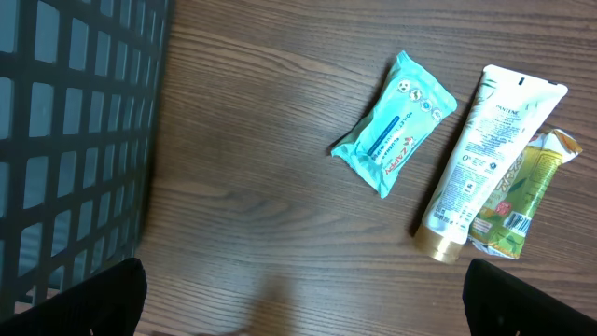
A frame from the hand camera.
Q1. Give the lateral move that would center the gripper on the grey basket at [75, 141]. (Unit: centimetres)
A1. Left 13.3 cm

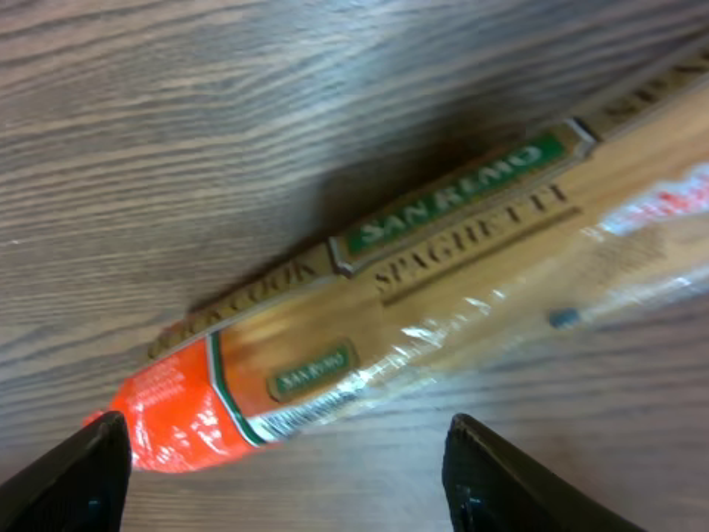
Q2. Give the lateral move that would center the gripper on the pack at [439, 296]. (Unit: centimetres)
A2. Right 4.2 cm

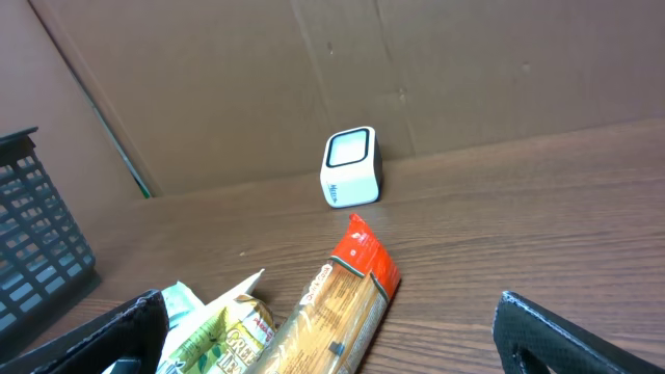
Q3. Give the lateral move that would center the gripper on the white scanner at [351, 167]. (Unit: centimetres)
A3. Right 3.1 cm

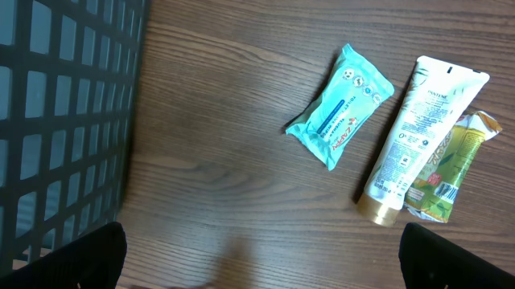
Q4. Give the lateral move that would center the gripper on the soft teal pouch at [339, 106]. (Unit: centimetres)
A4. Right 9.5 cm

